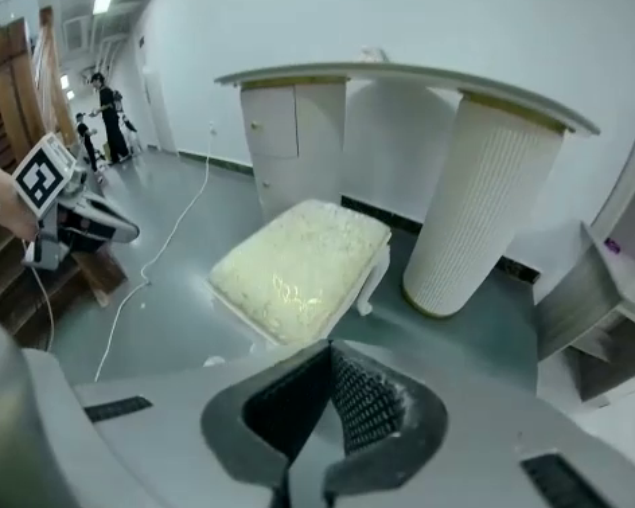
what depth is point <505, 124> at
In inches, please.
10.2 inches
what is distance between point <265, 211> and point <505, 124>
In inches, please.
34.2 inches
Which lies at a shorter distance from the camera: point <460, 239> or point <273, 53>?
Point <460, 239>
